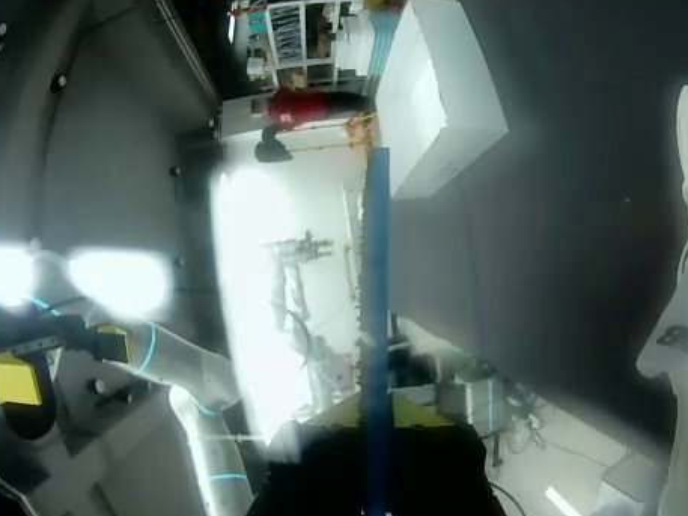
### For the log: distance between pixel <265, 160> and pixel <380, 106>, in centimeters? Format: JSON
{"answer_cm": 418.5}

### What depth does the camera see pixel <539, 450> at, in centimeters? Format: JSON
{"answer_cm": 133.8}

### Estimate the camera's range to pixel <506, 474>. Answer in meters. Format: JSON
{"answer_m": 1.701}

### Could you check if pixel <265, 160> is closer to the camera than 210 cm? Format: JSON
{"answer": false}

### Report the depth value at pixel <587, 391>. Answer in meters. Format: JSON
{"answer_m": 0.271}

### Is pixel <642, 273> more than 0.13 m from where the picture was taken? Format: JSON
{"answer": true}

